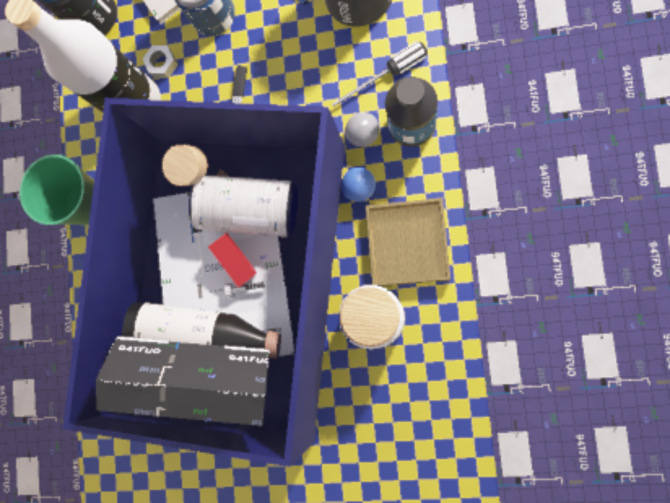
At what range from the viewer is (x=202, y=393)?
716 mm

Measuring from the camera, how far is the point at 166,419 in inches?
35.33

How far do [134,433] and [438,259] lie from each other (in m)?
0.419

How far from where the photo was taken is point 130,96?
898 mm

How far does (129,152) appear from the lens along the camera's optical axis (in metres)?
0.875

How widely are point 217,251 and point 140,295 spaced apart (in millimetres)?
171

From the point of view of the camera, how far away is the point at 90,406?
82.5 cm

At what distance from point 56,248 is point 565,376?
1326mm

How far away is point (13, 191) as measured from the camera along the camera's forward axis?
193.9cm

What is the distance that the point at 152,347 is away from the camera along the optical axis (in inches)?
30.53

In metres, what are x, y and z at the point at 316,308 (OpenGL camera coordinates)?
(-0.022, -0.065, -0.824)

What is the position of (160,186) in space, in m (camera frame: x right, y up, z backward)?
(-0.238, 0.089, -0.968)

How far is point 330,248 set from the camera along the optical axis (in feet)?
2.954

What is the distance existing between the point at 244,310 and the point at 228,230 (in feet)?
0.323

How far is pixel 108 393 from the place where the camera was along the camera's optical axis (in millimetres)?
713

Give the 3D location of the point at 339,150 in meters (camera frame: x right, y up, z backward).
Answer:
(0.004, 0.123, -0.893)
